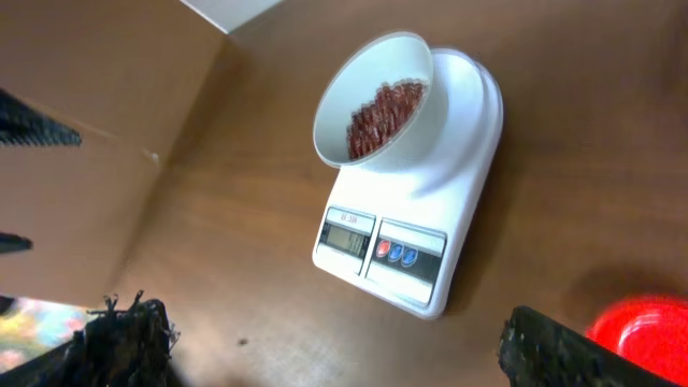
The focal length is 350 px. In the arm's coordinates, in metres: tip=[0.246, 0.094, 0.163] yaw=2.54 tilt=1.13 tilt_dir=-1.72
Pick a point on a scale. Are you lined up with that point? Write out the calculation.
Scale: at (395, 224)
Spot straight below the gripper: (542, 360)
Error right in the picture ≈ -0.084 m
Error up in the picture ≈ 0.108 m
Picture right, in the arm's axes = (cos(yaw), sin(yaw)) = (cos(2.54), sin(2.54)) = (-0.824, 0.566)
Picture up, in the arm's axes = (-sin(yaw), cos(yaw)) = (-0.566, -0.824)
Move = error right · picture right + error up · picture up = -0.084 · (-0.824, 0.566) + 0.108 · (-0.566, -0.824) = (0.008, -0.137) m
New position = tip + move = (0.246, 0.094) + (0.008, -0.137) = (0.254, -0.043) m
Distance to move = √(0.008² + (-0.137)²) = 0.137 m
Lined up (within 0.02 m)? 0.137 ≥ 0.02, so no
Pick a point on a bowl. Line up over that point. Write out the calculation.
Bowl: at (392, 59)
Spot straight below the gripper: (542, 360)
Error right in the picture ≈ -0.042 m
Error up in the picture ≈ 0.240 m
Picture right, in the arm's axes = (cos(yaw), sin(yaw)) = (cos(2.54), sin(2.54)) = (-0.824, 0.566)
Picture up, in the arm's axes = (-sin(yaw), cos(yaw)) = (-0.566, -0.824)
Move = error right · picture right + error up · picture up = -0.042 · (-0.824, 0.566) + 0.240 · (-0.566, -0.824) = (-0.101, -0.222) m
New position = tip + move = (0.246, 0.094) + (-0.101, -0.222) = (0.145, -0.128) m
Distance to move = √((-0.101)² + (-0.222)²) = 0.244 m
Already lined up (within 0.02 m)? 0.244 ≥ 0.02, so no
